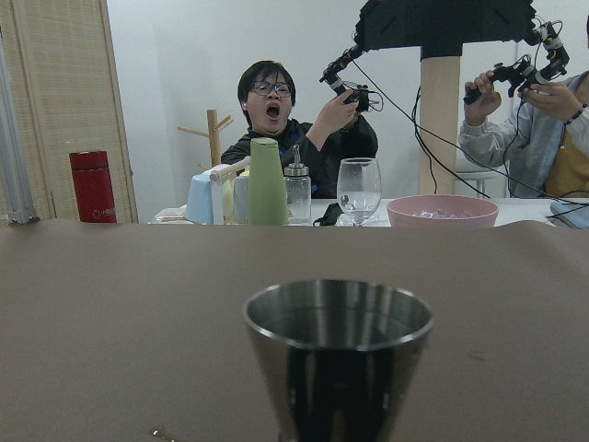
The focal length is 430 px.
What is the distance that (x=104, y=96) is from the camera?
1.770 metres

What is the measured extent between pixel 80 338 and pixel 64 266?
21.4 cm

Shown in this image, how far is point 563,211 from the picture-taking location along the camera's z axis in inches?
38.68

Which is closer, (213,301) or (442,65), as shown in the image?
(213,301)

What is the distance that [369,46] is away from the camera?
1146 mm

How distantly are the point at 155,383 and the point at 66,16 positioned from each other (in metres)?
1.725

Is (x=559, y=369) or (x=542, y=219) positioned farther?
(x=542, y=219)

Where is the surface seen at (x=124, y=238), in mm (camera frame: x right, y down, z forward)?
(-262, 22, 659)

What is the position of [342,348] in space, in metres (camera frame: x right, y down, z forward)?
(0.018, 0.046, 0.158)

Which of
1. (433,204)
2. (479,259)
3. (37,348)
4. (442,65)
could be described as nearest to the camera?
(37,348)

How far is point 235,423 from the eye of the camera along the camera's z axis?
261mm

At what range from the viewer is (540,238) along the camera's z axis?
54.9 cm

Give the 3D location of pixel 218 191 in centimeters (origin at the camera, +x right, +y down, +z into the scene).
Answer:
(-14.4, -6.1, 80.4)

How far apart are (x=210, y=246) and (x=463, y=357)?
0.381 m

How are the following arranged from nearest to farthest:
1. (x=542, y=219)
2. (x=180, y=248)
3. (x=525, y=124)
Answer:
(x=180, y=248), (x=542, y=219), (x=525, y=124)

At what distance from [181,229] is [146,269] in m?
0.175

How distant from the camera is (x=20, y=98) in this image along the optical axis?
1.427 meters

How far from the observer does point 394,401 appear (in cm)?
18.5

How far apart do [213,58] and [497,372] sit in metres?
2.544

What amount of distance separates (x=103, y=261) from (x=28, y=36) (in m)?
1.295

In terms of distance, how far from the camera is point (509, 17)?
1.053 m

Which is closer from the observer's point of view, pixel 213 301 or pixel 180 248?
pixel 213 301

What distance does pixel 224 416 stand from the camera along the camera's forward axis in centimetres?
26.7
